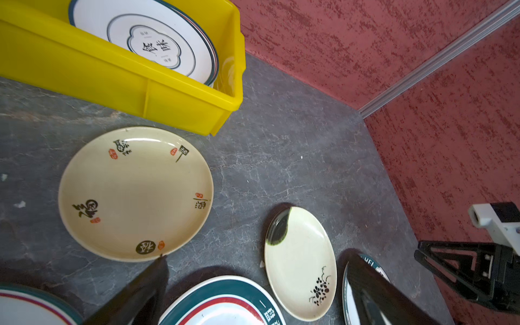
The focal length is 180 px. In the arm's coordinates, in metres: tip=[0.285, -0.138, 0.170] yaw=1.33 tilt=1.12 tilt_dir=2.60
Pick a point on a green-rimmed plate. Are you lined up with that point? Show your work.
Green-rimmed plate: pixel (226, 300)
Where the gripper would land if lowered vertically: (181, 279)
Error right in the image ≈ 0.054 m
Error up in the image ≈ -0.021 m
Image right, in the arm's axes = (cos(yaw), sin(yaw)) = (cos(1.33), sin(1.33)) = (0.238, 0.971)
Image up, in the arm's axes = (-sin(yaw), cos(yaw)) = (-0.971, 0.238)
Move = error right · image right + error up · image up = 0.054 · (0.238, 0.971) + (-0.021) · (-0.971, 0.238) = (0.033, 0.047) m
Target = tip + move = (0.285, -0.138) + (0.033, 0.047) = (0.318, -0.091) m
Length of the move = √(0.033² + 0.047²) = 0.057 m
Lined up (within 0.02 m)? 0.057 ≥ 0.02, so no
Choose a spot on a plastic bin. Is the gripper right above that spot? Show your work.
Plastic bin: pixel (53, 57)
Where the gripper would land if lowered vertically: (181, 279)
Error right in the image ≈ -0.172 m
Error up in the image ≈ 0.169 m
Image right, in the arm's axes = (cos(yaw), sin(yaw)) = (cos(1.33), sin(1.33)) = (0.238, 0.971)
Image up, in the arm's axes = (-sin(yaw), cos(yaw)) = (-0.971, 0.238)
Move = error right · image right + error up · image up = -0.172 · (0.238, 0.971) + 0.169 · (-0.971, 0.238) = (-0.205, -0.127) m
Target = tip + move = (0.285, -0.138) + (-0.205, -0.127) = (0.080, -0.265) m
Length of the move = √((-0.205)² + (-0.127)²) = 0.241 m
Lined up (within 0.02 m)? 0.241 ≥ 0.02, so no
